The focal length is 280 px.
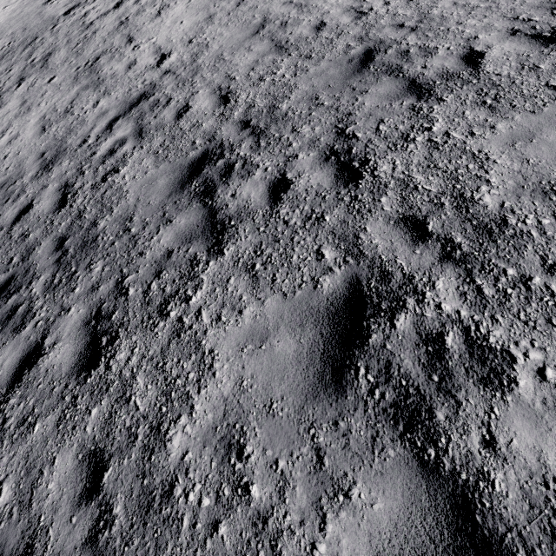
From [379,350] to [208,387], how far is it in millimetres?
1702

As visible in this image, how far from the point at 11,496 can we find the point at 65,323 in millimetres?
1911

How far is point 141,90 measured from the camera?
7688 mm

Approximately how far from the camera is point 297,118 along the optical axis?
5121 millimetres

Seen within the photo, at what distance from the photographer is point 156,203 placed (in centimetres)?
485

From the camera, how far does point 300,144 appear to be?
4.65m

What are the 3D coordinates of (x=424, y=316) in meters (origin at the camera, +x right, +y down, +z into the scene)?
(1.37, 0.36, 2.61)

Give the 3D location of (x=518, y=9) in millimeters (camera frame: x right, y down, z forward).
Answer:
(4560, -5088, 5277)

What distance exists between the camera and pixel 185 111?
6.46 m

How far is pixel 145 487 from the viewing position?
2.44 metres

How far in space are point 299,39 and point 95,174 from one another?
5866 mm

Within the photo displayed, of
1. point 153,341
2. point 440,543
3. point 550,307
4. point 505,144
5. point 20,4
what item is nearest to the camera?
point 440,543

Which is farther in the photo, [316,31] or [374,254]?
[316,31]

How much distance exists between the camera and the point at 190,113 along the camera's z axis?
6359 millimetres

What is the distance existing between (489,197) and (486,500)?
290cm

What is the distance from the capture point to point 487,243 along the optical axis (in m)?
2.85

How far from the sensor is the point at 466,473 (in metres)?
1.94

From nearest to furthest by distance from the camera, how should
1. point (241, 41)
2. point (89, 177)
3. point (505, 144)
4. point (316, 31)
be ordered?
point (505, 144) → point (89, 177) → point (316, 31) → point (241, 41)

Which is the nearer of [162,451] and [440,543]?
[440,543]

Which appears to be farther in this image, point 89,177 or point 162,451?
point 89,177

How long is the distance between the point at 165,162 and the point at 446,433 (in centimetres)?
609

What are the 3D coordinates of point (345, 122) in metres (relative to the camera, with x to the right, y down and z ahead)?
(1.12, -2.58, 4.63)

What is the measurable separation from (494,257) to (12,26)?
2103 cm
